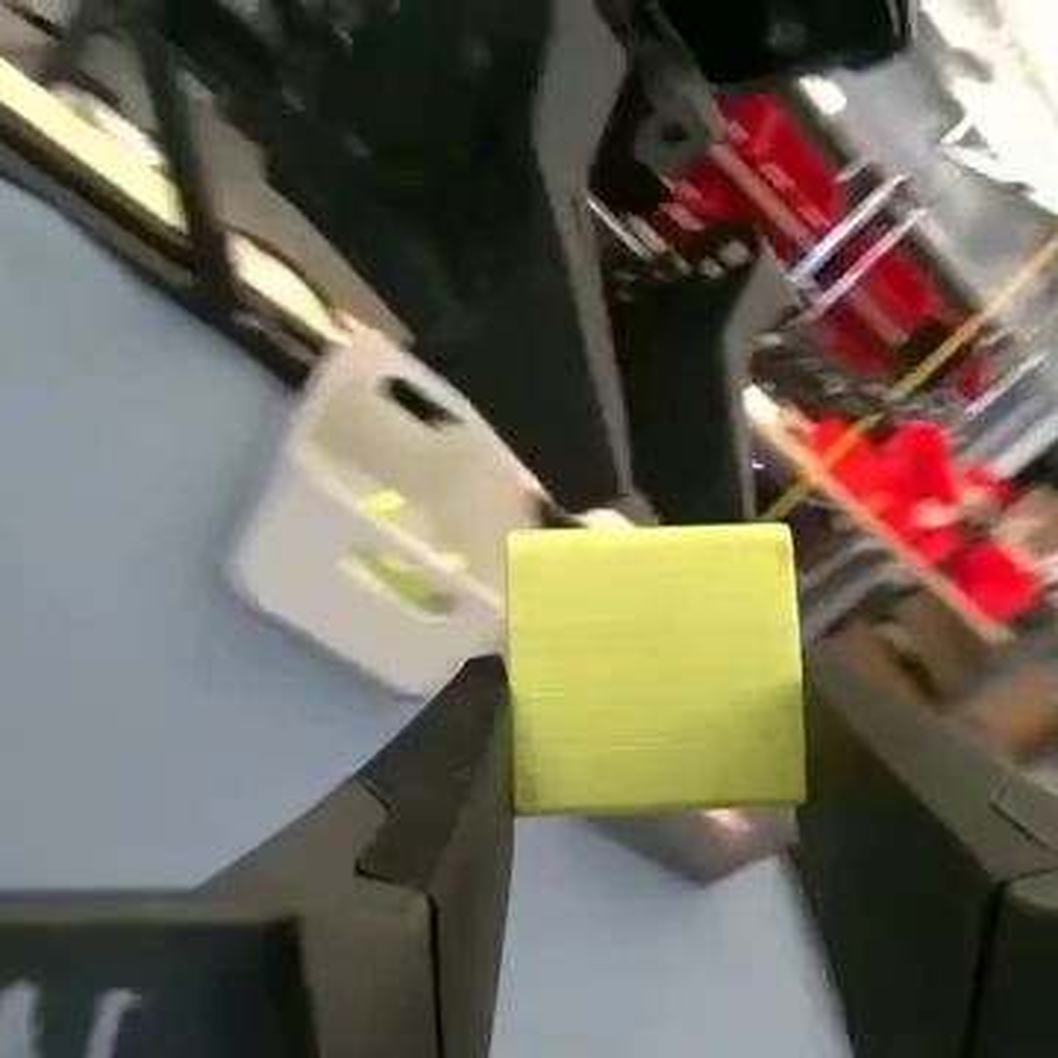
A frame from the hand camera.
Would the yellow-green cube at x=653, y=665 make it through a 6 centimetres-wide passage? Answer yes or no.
Yes.
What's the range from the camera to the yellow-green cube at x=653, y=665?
104 millimetres.
